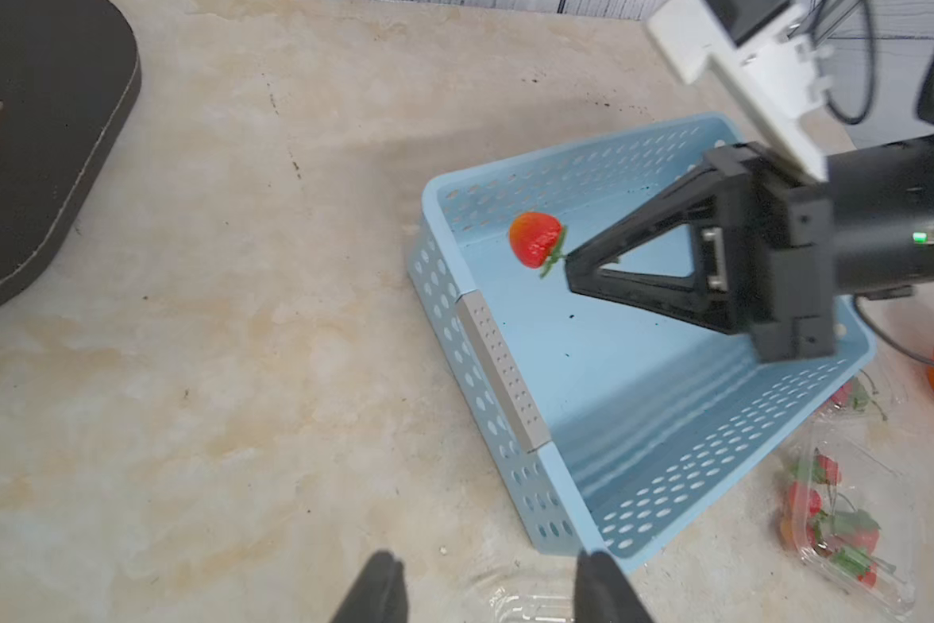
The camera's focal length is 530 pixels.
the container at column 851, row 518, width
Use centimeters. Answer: About 11.1 cm
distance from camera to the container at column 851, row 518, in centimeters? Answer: About 39.1 cm
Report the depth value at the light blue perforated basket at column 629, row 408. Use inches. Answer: About 14.6 in
